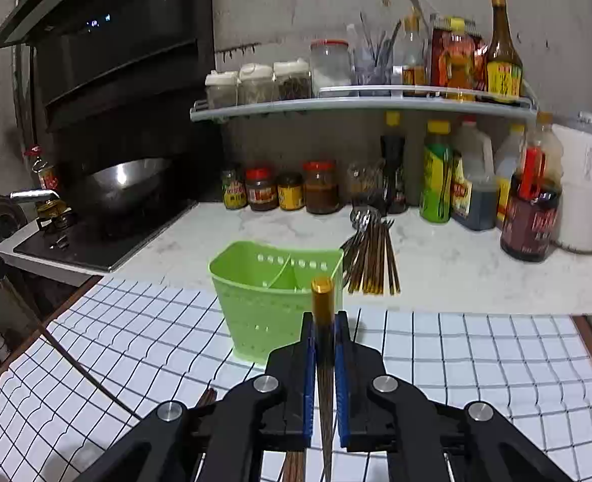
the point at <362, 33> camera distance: 526 millimetres
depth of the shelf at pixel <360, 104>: 583 millimetres
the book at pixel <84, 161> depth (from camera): Not in frame
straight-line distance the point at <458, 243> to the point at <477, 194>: 125 millimetres
